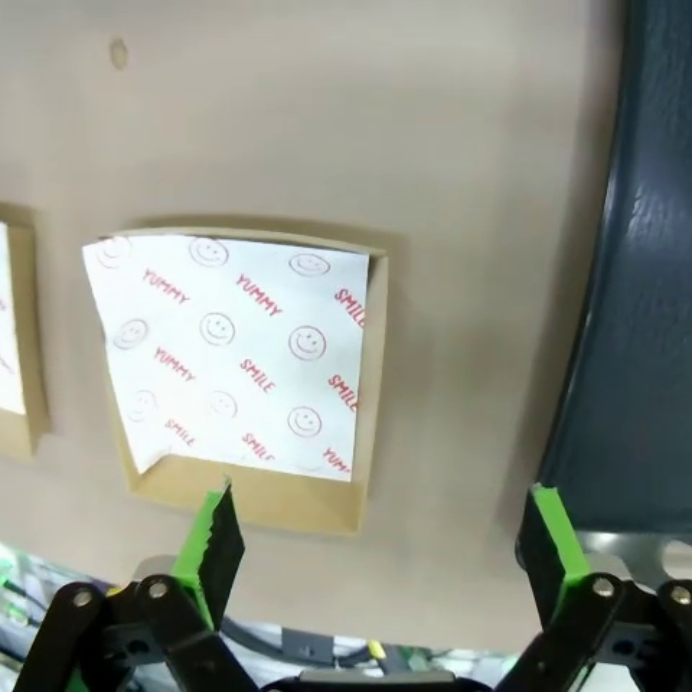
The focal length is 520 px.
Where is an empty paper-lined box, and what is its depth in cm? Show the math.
Location: (238, 361)
Edges: (108, 368), (379, 388)
Span in pixels = √((379 − 108)² + (388 − 368)²) = 272 px
Real span ≈ 13.5 cm
Depth = focal length × real span ÷ span in pixels = 520 × 13.5 ÷ 272 = 25.8 cm
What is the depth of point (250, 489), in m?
0.28
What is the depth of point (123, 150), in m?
0.22
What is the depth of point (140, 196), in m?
0.23
